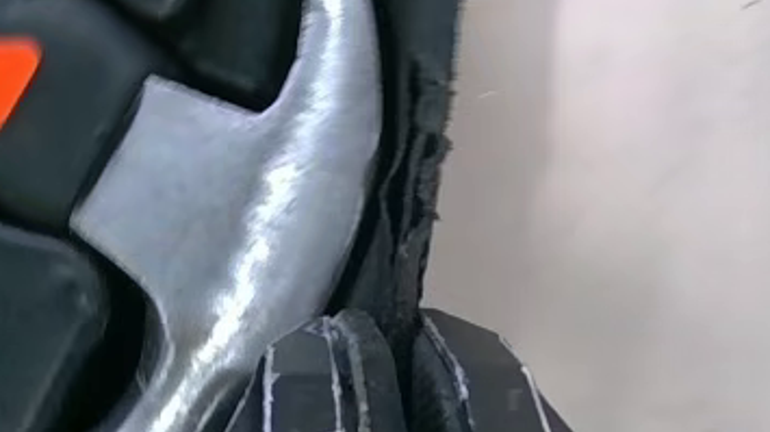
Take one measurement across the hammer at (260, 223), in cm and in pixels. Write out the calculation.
True span: about 3.3 cm
Endpoints: (115, 152), (342, 264)
Span in the image = sqrt((342 - 115)^2 + (264 - 152)^2) = 253 px
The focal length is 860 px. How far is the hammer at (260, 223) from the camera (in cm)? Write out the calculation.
Distance = focal length * true span / span in the image = 860 * 3.3 / 253 = 11.2 cm
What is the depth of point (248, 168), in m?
0.105
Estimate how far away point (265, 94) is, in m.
0.112
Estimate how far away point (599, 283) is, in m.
0.122
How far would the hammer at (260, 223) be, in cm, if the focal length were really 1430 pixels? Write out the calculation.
Distance = focal length * true span / span in the image = 1430 * 3.3 / 253 = 18.7 cm
